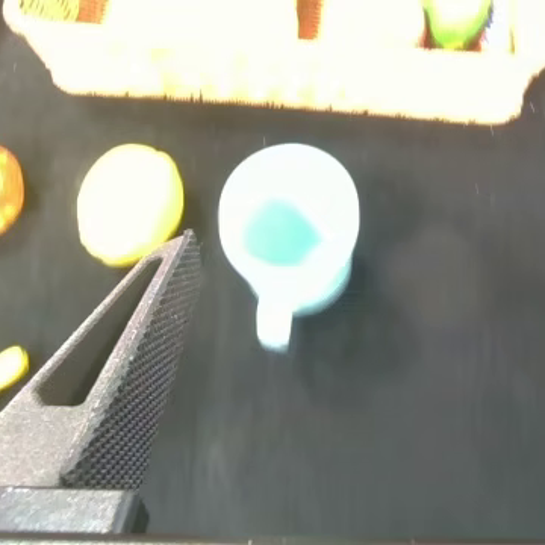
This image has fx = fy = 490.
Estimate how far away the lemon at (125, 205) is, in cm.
32.1
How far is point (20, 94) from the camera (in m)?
0.410
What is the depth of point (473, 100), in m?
0.387
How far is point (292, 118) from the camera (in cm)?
40.7
